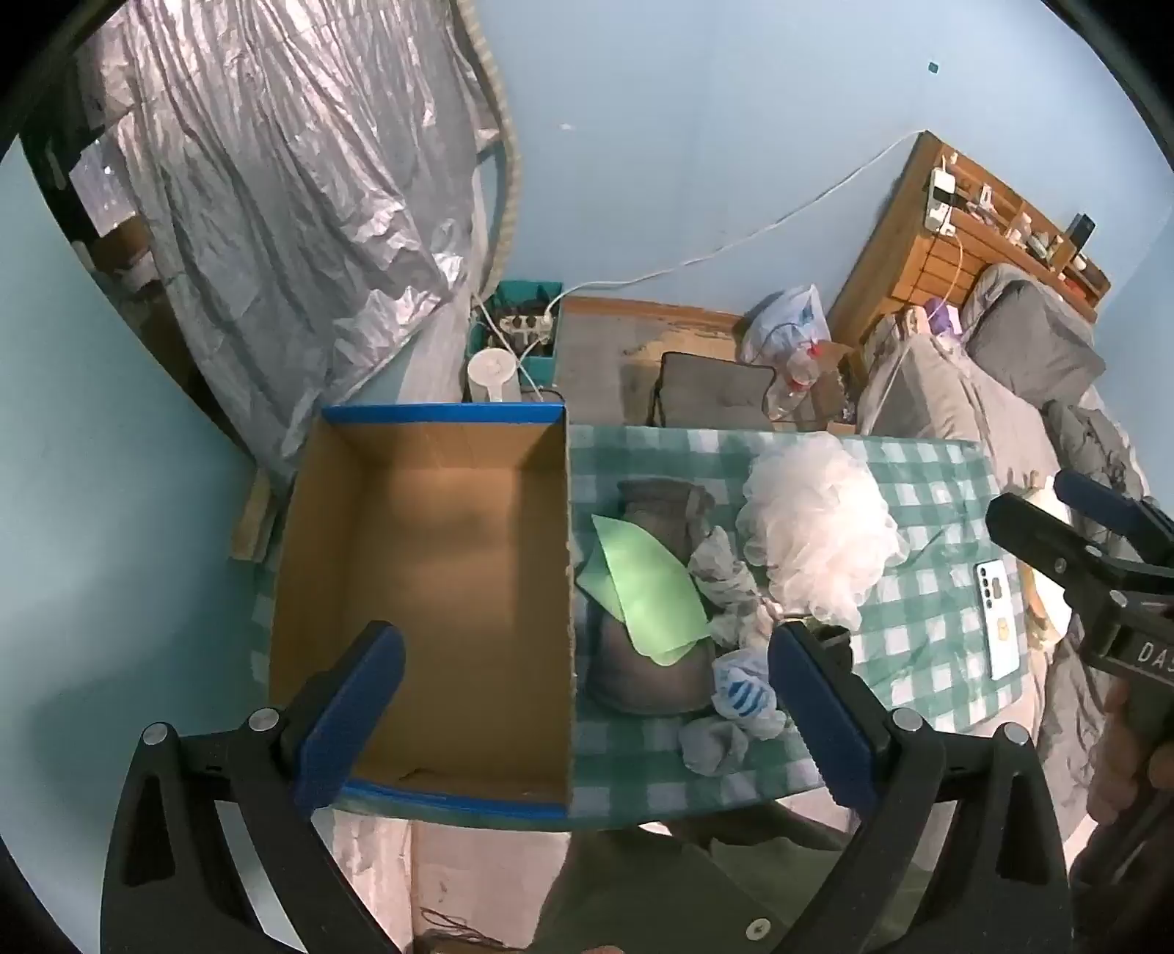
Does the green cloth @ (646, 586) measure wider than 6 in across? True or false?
false

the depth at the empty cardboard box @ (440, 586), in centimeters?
39.4 cm

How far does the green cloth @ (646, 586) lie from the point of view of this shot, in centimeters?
35.8 cm

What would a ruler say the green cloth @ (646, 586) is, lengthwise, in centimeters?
12.4 cm

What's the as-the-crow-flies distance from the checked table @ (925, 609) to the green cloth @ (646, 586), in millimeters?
353 mm

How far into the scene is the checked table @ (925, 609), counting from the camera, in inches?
15.7 in

